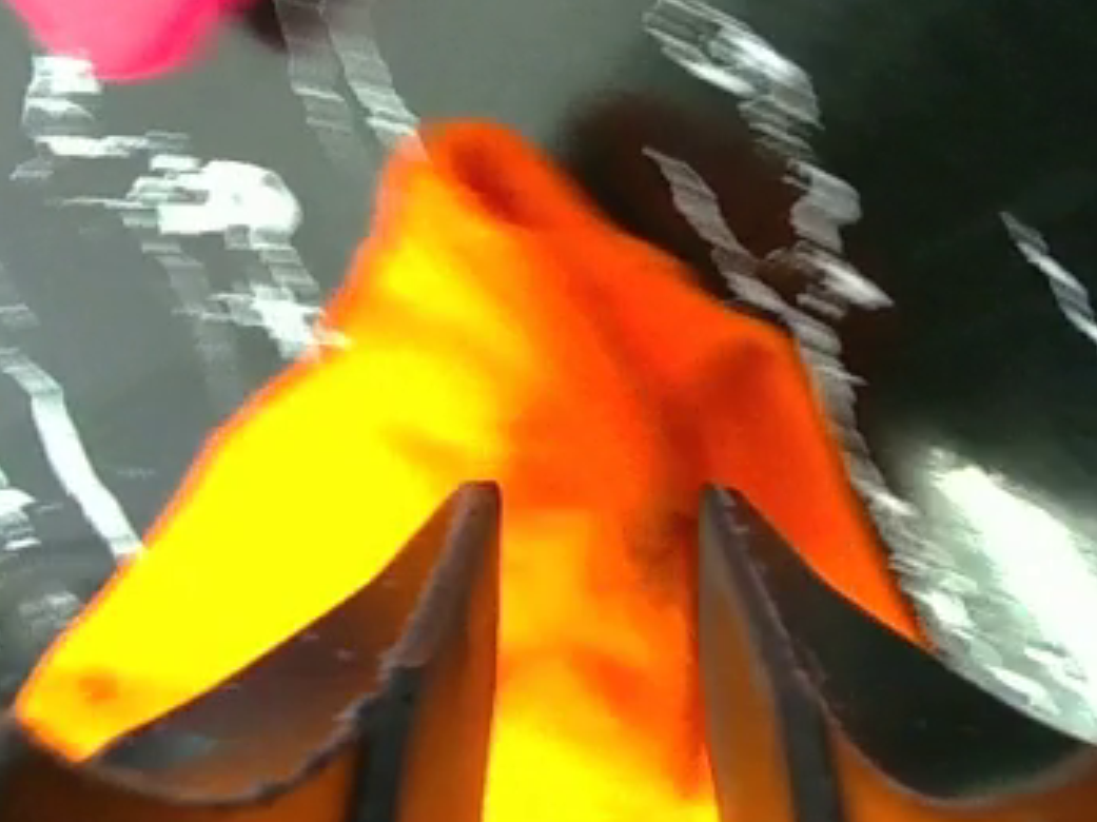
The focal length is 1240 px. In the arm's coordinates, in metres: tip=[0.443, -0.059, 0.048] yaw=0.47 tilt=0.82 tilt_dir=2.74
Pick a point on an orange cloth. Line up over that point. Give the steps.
Orange cloth: pixel (529, 352)
Going straight down, the gripper lands at: (703, 451)
Offset right in the image: about -0.020 m
Offset up in the image: about 0.014 m
Image right, in the arm's axes = (cos(yaw), sin(yaw)) = (cos(0.47), sin(0.47)) = (0.892, 0.453)
Image up, in the arm's axes = (-sin(yaw), cos(yaw)) = (-0.453, 0.892)
Move = offset right * image right + offset up * image up = -0.020 * (0.892, 0.453) + 0.014 * (-0.453, 0.892) = (-0.024, 0.003) m
Goal = tip + move = (0.443, -0.059) + (-0.024, 0.003) = (0.419, -0.056) m
Distance to move = sqrt((-0.024)^2 + 0.003^2) = 0.024 m
Already lined up (within 0.02 m)? 0.024 >= 0.02, so no
